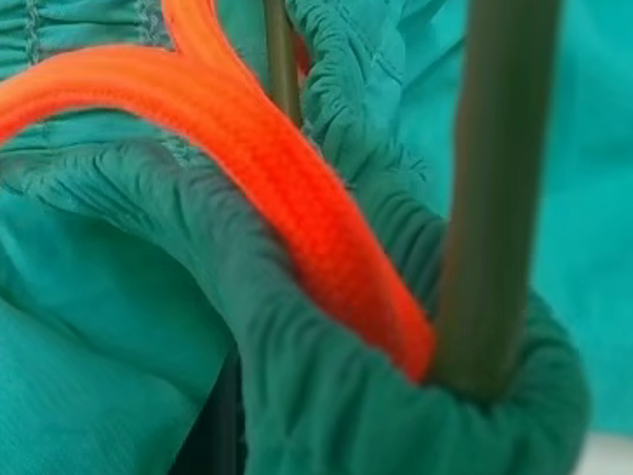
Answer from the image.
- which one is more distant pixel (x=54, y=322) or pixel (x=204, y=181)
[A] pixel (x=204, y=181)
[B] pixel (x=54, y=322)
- B
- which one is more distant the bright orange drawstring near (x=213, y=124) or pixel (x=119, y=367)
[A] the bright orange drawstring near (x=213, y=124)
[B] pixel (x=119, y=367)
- B
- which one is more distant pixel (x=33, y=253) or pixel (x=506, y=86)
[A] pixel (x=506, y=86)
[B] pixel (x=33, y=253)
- B
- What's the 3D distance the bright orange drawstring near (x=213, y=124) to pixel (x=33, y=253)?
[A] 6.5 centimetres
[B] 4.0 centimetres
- B
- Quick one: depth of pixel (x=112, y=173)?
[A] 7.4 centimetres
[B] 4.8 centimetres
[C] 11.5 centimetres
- A
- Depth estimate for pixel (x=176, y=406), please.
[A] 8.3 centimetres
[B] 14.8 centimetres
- A
